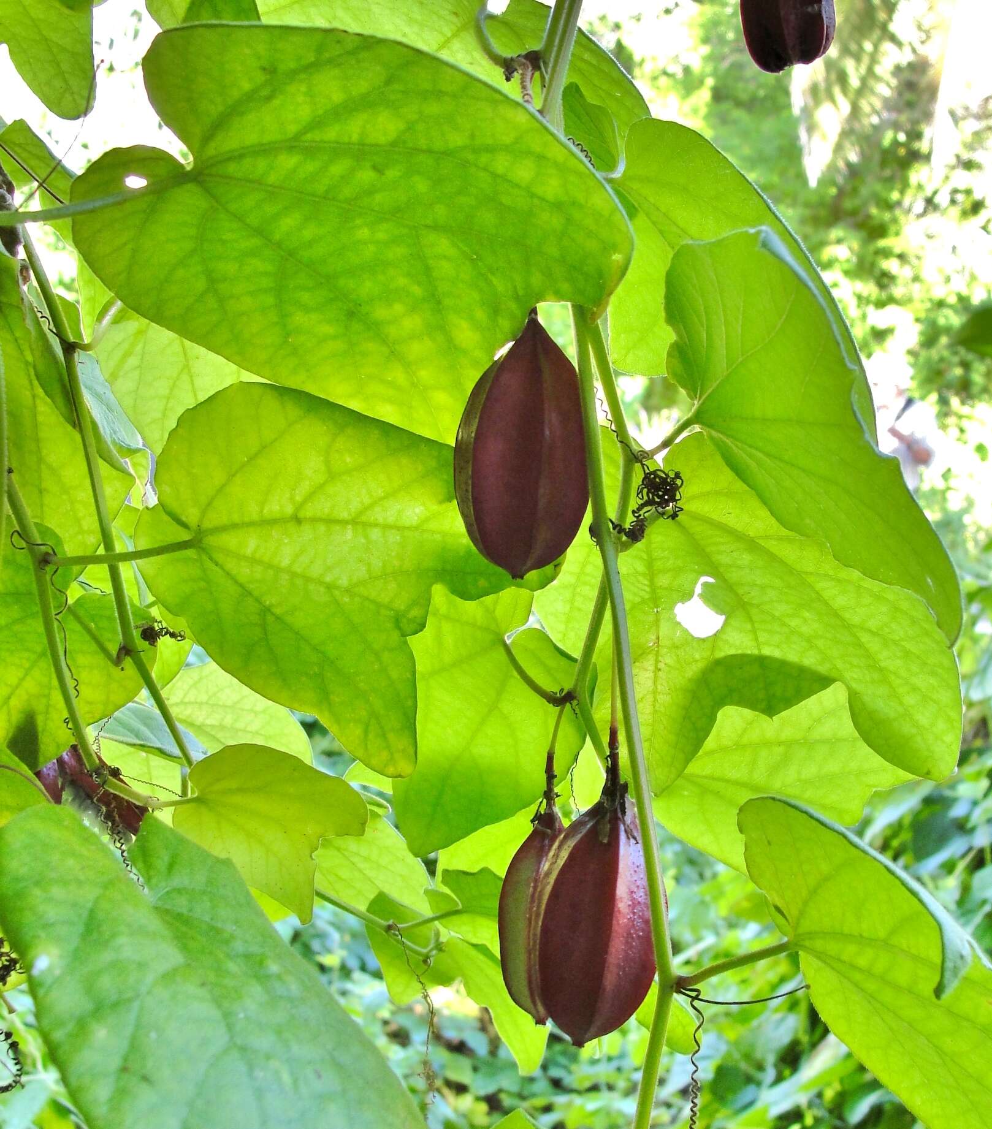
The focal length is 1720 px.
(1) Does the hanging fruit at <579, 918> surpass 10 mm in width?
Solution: Yep
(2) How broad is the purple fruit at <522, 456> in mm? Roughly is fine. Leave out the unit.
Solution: 24
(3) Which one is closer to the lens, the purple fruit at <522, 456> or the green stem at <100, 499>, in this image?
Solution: purple fruit
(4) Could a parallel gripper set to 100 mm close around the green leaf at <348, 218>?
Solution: Yep
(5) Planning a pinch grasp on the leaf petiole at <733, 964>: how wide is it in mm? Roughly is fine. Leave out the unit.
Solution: 2
